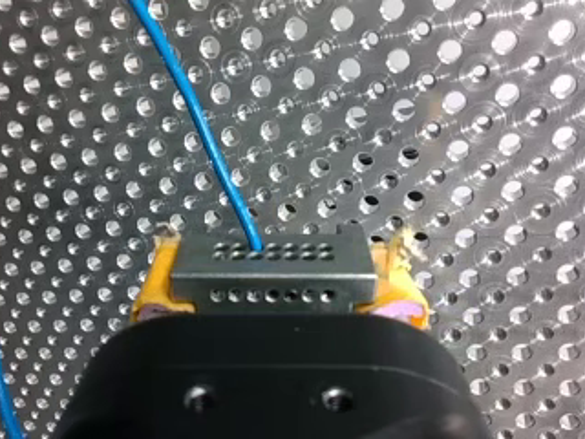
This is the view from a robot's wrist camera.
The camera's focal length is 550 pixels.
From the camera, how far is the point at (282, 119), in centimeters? Approximately 24.9 centimeters.
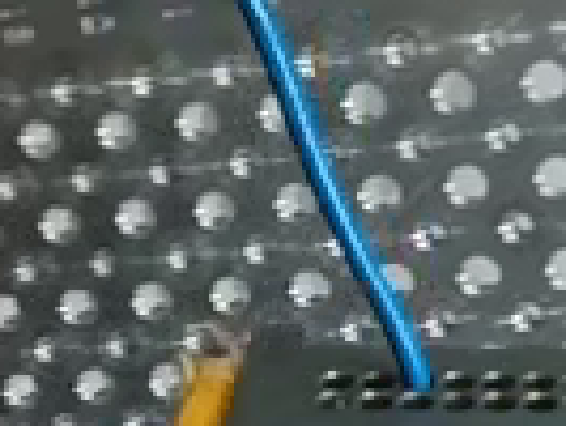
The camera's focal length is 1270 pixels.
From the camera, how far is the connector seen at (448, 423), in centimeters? Approximately 11.5 centimeters.
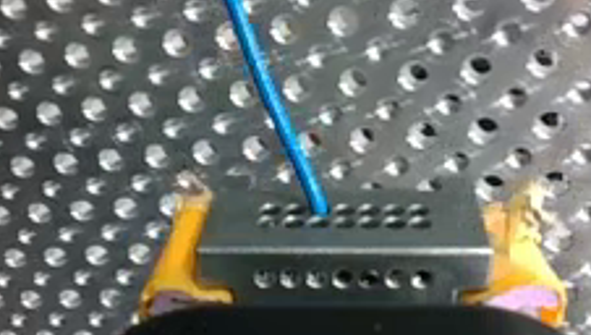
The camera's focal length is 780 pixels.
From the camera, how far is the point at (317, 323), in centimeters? Approximately 8.5 centimeters.
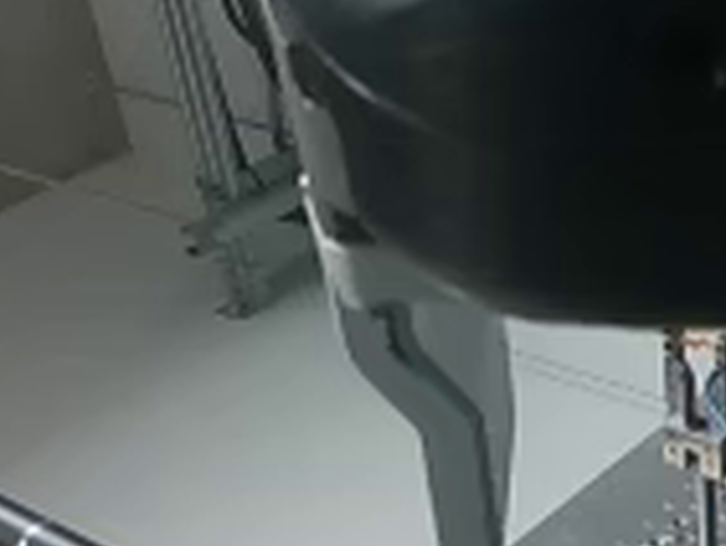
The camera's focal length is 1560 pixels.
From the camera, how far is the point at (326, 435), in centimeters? Approximately 220.6 centimeters.
